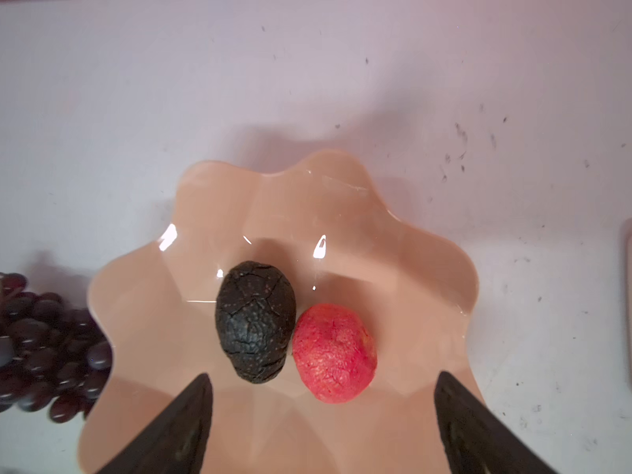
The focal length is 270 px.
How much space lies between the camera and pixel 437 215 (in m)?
0.23

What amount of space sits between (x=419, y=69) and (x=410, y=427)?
0.918 feet

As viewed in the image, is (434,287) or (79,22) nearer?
(434,287)

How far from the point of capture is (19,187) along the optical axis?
0.893 feet

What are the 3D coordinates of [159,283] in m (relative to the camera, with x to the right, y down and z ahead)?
(-0.121, 0.033, 0.209)

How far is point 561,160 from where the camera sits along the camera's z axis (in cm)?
22.3

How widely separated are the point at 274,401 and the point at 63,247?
238 mm

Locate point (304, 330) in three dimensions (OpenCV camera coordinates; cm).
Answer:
(-0.8, 5.7, 17.4)

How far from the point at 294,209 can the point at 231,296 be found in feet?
0.25

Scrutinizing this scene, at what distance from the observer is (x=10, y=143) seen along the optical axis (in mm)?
282

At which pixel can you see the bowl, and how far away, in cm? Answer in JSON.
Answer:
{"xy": [325, 196], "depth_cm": 19.9}

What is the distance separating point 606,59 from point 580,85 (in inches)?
1.41

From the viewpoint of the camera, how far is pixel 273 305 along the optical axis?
188mm

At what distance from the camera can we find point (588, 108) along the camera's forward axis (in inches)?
8.96

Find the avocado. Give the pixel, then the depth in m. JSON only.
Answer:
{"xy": [254, 322], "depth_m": 0.182}

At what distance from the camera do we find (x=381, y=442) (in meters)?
0.18

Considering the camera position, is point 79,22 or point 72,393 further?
point 79,22

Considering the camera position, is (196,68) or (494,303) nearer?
(494,303)

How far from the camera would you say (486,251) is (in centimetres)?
21.7
